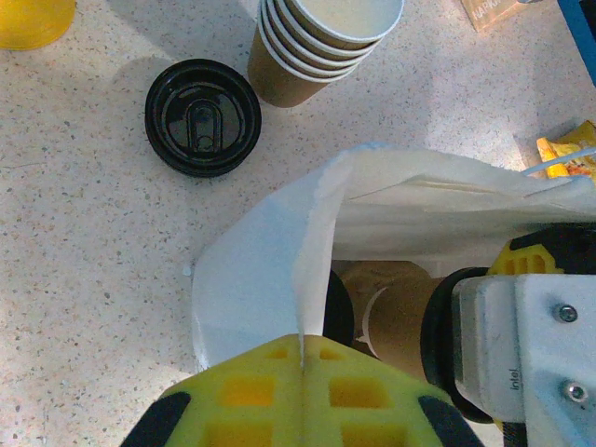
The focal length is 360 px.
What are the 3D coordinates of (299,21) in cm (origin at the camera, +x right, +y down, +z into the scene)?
(0.1, -12.5, 22.4)

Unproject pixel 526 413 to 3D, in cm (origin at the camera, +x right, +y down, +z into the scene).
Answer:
(6.1, 5.1, 9.6)

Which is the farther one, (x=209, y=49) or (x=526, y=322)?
(x=209, y=49)

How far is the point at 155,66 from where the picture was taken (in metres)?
0.319

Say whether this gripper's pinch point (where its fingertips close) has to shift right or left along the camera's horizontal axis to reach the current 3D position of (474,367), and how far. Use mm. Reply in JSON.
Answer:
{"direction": "right", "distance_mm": 51}

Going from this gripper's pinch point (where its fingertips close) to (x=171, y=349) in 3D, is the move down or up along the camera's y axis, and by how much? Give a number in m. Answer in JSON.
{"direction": "down", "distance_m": 0.071}

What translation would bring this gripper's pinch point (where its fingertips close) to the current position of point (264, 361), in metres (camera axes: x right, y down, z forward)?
(-0.008, -0.005, -0.017)

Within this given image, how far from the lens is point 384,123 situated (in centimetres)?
40.0

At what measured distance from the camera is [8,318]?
0.263 m

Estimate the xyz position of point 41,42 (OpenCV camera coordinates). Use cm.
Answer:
(-20.3, -14.3, 28.3)

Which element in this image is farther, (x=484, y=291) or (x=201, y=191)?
(x=201, y=191)

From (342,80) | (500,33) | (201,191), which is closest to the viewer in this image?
(201,191)

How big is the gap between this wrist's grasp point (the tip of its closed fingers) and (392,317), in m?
0.166

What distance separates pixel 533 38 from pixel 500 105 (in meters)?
0.133

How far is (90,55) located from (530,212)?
1.112ft

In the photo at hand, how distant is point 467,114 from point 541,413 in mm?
425

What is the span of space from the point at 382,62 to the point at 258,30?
190 mm

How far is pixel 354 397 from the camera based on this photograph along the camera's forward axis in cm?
7.2

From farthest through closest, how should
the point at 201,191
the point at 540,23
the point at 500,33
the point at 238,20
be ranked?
the point at 540,23 → the point at 500,33 → the point at 238,20 → the point at 201,191

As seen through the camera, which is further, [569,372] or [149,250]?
[149,250]

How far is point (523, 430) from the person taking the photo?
0.096m

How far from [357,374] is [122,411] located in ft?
0.934

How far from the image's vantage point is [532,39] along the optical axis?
0.506 metres

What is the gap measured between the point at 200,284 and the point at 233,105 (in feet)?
0.500

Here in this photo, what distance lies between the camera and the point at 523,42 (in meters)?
0.499

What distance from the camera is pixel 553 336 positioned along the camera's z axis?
0.321 feet

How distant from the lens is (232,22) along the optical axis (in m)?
0.349
